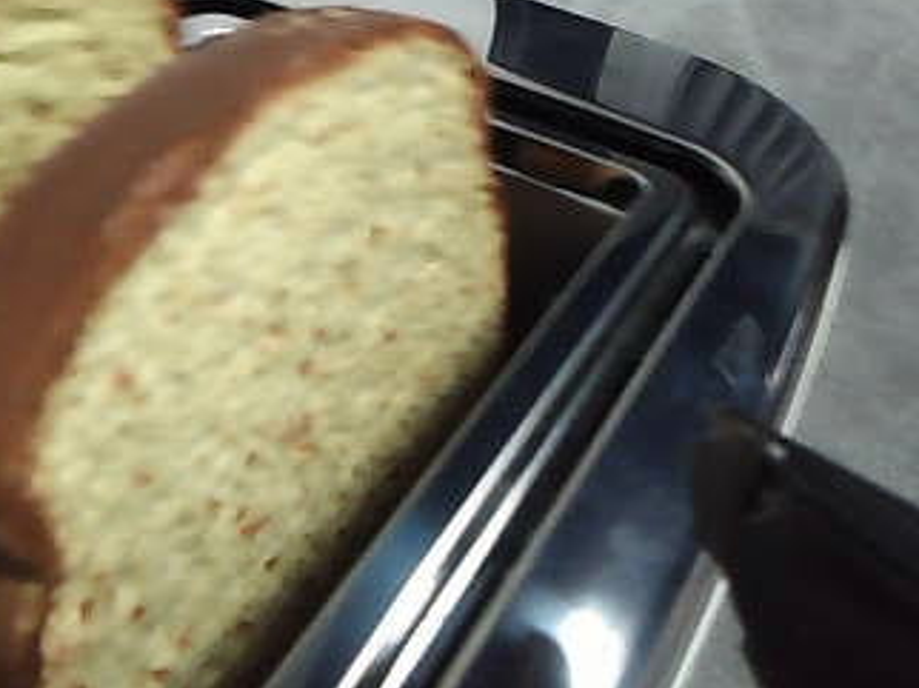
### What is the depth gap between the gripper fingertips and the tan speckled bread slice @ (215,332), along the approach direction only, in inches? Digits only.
0.6

